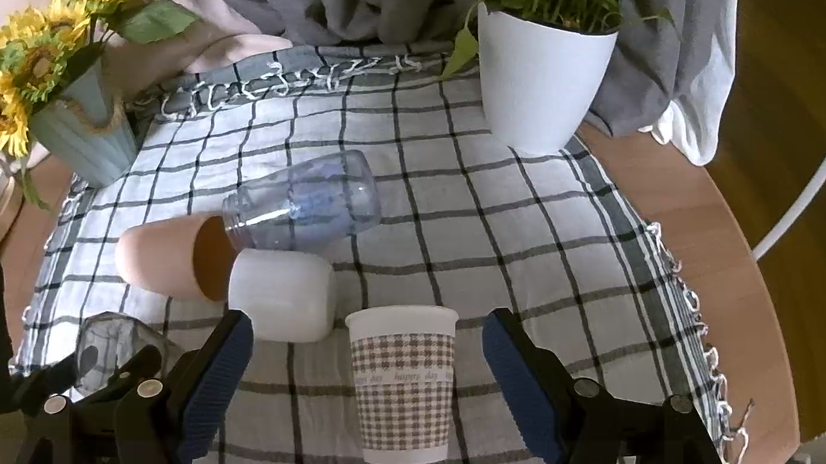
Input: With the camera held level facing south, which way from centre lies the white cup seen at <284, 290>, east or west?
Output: east
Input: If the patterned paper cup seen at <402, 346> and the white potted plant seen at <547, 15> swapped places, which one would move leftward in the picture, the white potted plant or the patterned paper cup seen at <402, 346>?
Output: the white potted plant
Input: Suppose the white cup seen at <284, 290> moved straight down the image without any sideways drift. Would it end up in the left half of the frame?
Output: yes
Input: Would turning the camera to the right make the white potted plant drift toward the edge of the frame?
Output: no
